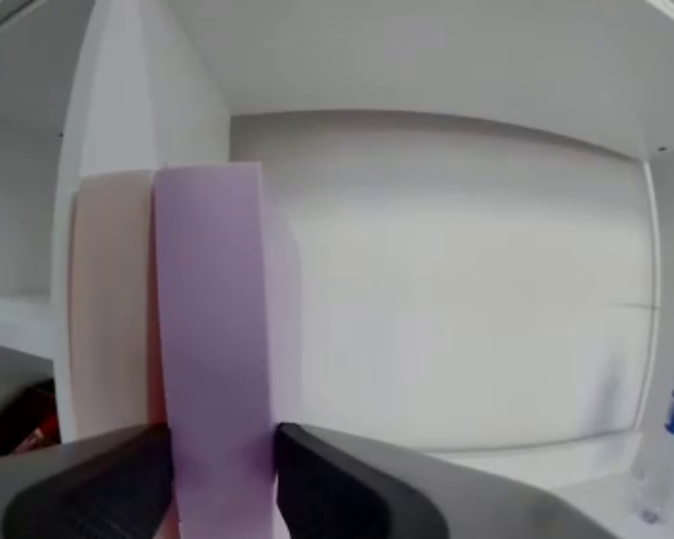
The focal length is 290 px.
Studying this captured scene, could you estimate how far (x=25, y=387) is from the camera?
8.16 inches

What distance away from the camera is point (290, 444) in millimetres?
85

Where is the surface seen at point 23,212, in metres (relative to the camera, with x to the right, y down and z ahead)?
(-0.385, -0.085, 0.220)

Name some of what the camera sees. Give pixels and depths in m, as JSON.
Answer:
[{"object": "pale pink book", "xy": [109, 301], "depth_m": 0.086}, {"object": "purple flat book", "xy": [210, 339], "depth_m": 0.085}]

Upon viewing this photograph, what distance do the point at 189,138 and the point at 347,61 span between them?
176 mm

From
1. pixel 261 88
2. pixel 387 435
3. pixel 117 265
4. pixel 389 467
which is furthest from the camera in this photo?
pixel 387 435

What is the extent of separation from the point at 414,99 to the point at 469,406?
388 mm

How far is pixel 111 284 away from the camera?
0.09m

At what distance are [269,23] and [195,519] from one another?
0.33m

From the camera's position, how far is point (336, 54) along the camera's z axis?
252 millimetres

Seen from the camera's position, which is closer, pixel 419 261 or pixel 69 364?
pixel 69 364

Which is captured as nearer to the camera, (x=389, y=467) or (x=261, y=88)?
(x=389, y=467)

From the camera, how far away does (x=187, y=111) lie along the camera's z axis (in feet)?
0.65

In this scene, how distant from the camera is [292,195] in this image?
1.243 feet

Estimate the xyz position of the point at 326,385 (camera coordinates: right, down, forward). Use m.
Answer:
(-0.008, 0.152, 0.372)

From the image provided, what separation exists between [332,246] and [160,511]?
0.34m

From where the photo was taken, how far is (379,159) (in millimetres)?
386

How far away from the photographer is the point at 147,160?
0.472 feet
